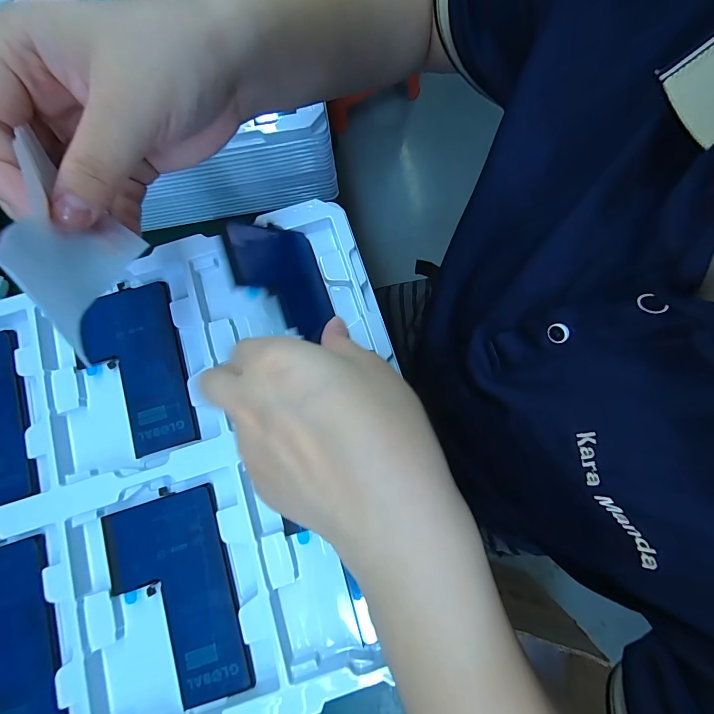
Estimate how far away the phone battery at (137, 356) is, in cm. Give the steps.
Edges: (120, 290), (155, 453)
Physical span ≈ 10.6 cm
Span in pixels = √((155 - 120)² + (453 - 290)²) = 167 px
Focal length ≈ 340 px
Distance from the camera = focal length × physical span / span in pixels = 340 × 10.6 / 167 = 21.6 cm
